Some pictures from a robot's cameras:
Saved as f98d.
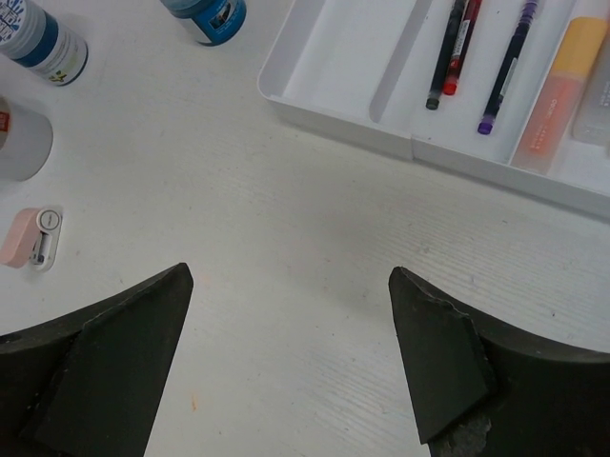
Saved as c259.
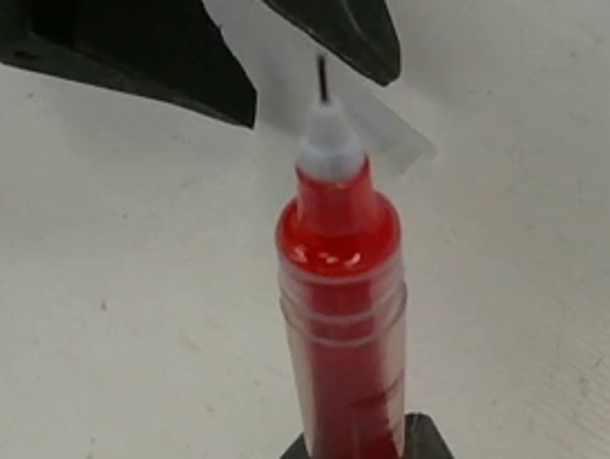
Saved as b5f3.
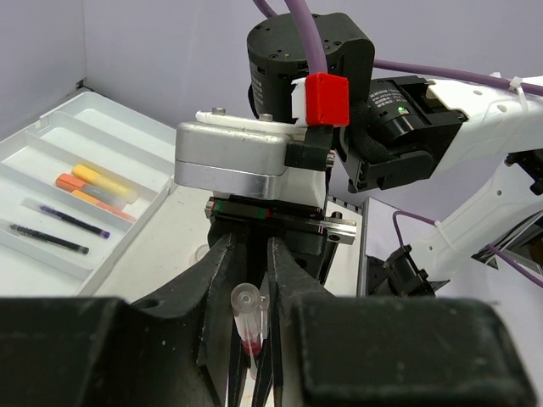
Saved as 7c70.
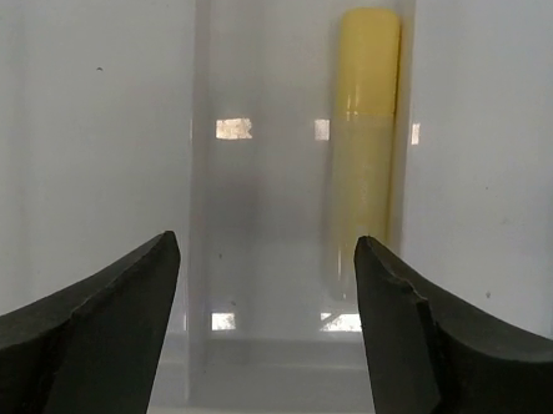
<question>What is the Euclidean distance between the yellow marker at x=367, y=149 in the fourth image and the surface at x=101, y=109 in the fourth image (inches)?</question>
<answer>4.5</answer>
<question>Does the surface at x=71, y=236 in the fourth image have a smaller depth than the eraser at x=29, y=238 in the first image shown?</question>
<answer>yes</answer>
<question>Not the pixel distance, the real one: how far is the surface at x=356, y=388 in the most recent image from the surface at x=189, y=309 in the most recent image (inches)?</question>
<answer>3.4</answer>
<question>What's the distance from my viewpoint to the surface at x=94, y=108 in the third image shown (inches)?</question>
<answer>28.1</answer>
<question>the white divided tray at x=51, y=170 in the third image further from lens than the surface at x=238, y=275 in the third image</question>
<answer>yes</answer>
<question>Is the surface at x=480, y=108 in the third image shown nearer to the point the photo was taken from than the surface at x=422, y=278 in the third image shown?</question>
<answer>yes</answer>
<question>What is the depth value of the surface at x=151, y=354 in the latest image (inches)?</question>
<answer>5.0</answer>
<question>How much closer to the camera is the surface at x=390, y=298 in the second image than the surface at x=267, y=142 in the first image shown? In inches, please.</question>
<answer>10.4</answer>
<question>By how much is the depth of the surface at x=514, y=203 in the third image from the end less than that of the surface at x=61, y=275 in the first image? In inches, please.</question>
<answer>3.6</answer>
